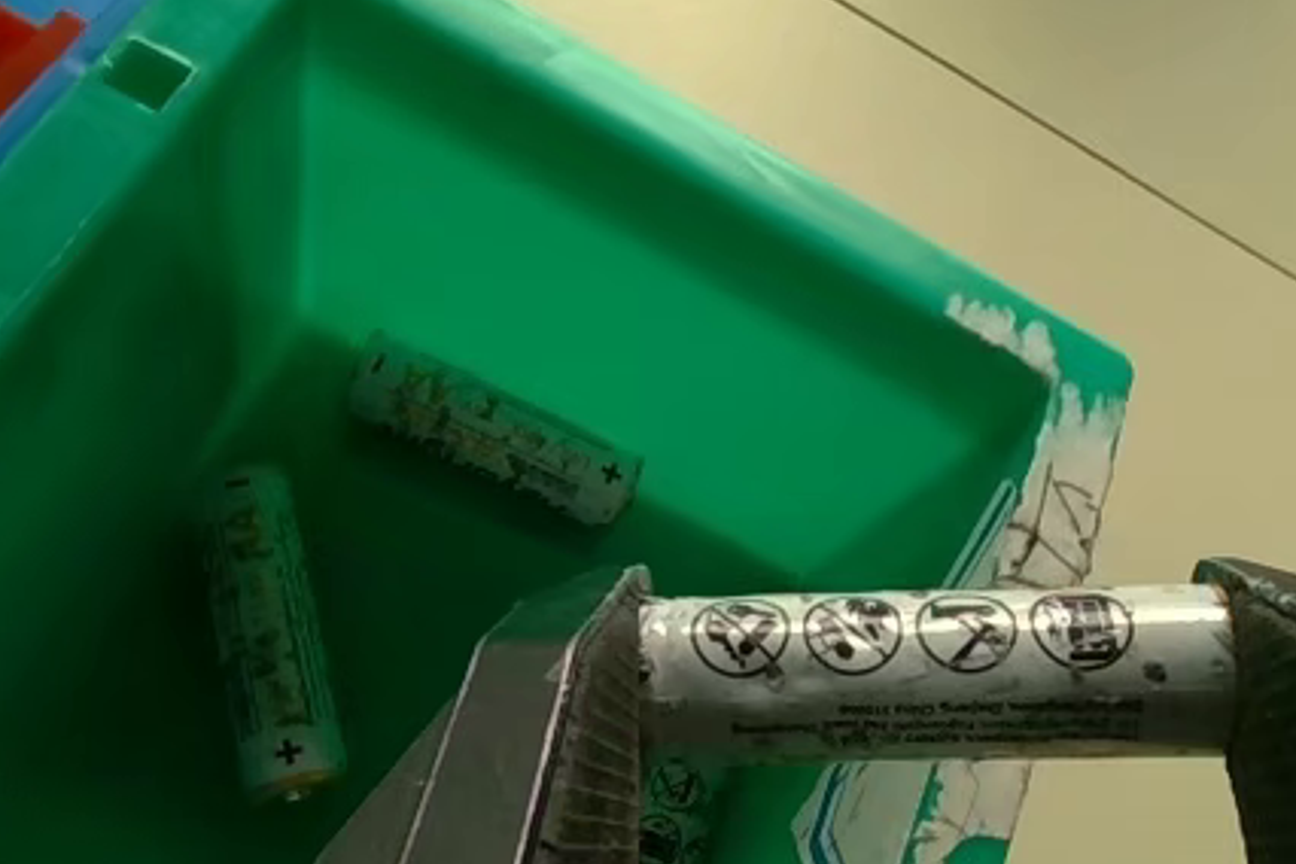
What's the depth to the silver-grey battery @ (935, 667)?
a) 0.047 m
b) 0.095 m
b) 0.095 m
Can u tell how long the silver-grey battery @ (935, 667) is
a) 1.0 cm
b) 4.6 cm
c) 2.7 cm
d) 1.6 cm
b) 4.6 cm
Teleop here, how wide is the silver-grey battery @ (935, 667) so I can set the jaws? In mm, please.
13 mm
